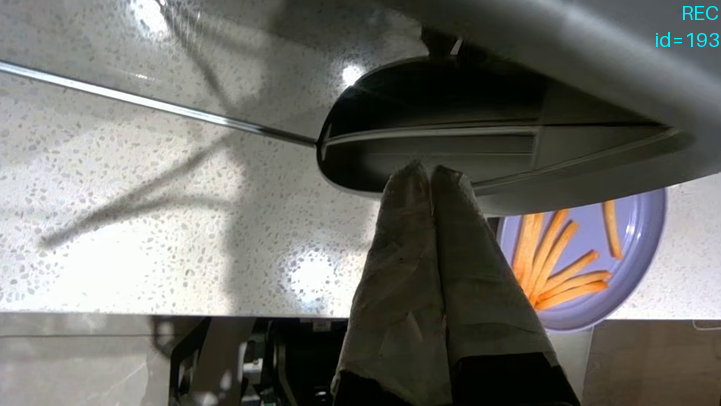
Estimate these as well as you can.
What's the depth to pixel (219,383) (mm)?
roughly 913 millimeters
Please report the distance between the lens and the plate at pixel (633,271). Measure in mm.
roughly 436 millimeters
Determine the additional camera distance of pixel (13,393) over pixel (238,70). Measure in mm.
roughly 685 millimeters
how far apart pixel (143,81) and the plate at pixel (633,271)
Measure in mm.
roughly 454 millimeters
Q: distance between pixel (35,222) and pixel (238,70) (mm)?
roughly 152 millimeters
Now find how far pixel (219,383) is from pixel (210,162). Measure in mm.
roughly 740 millimeters
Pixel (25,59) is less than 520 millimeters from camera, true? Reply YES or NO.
YES
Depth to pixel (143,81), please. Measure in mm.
roughly 289 millimeters
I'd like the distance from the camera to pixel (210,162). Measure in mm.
roughly 308 millimeters
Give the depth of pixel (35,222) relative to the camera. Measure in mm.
roughly 276 millimeters
